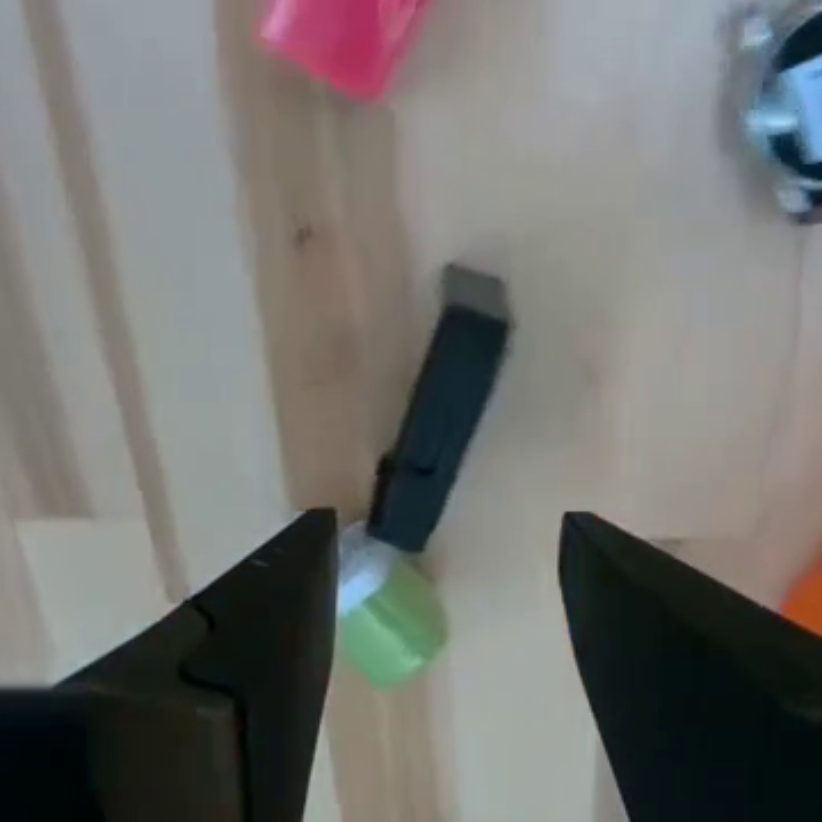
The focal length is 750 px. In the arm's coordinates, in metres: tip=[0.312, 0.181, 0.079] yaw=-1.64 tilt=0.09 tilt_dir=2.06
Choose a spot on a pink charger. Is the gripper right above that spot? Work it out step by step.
Pink charger: at (345, 37)
Spot straight below the gripper: (446, 368)
Gap right in the image ≈ -0.021 m
Gap up in the image ≈ 0.070 m
Image right, in the arm's axes = (cos(yaw), sin(yaw)) = (cos(-1.64), sin(-1.64)) = (-0.069, -0.998)
Image up, in the arm's axes = (-sin(yaw), cos(yaw)) = (0.998, -0.069)
Move = gap right × image right + gap up × image up = -0.021 × (-0.069, -0.998) + 0.070 × (0.998, -0.069) = (0.071, 0.016) m
Goal = tip + move = (0.312, 0.181) + (0.071, 0.016) = (0.383, 0.197) m
Distance to move = √(0.071² + 0.016²) = 0.073 m
Lined up (within 0.02 m)? 0.073 ≥ 0.02, so no
